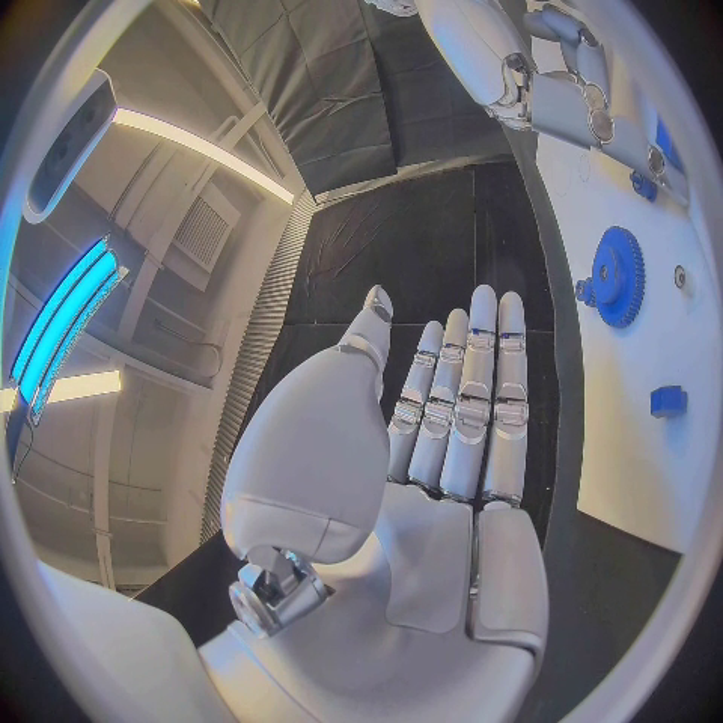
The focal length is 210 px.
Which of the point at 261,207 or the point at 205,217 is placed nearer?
the point at 205,217

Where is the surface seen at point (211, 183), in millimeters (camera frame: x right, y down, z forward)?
(-1504, -1407, 1376)

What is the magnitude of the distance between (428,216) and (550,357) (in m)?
0.71

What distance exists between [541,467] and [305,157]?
167.1cm

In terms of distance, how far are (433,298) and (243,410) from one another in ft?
3.94

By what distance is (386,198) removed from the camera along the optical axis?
1031mm

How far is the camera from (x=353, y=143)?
0.92 meters

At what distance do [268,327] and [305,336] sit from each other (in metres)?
0.40

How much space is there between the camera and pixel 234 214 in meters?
1.67

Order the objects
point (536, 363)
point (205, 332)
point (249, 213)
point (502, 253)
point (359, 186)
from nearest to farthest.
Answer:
point (536, 363), point (502, 253), point (359, 186), point (205, 332), point (249, 213)

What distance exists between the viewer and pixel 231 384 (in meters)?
1.32

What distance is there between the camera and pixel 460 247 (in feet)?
2.38

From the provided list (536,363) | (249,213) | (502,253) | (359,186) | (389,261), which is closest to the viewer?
(536,363)

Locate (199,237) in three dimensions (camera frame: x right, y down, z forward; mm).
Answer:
(-1564, -948, 1423)

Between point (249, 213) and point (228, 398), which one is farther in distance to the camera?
point (249, 213)

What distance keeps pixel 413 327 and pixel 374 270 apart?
0.33 meters

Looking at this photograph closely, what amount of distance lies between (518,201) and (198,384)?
233.1 cm

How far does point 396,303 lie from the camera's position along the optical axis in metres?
0.80

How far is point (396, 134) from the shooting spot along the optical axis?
2.892ft

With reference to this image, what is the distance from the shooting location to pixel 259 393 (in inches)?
42.65

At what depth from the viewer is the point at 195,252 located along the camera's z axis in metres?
1.42

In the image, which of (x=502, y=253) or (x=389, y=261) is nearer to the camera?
(x=502, y=253)

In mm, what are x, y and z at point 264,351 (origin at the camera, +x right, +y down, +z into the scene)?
(-639, -57, 1201)
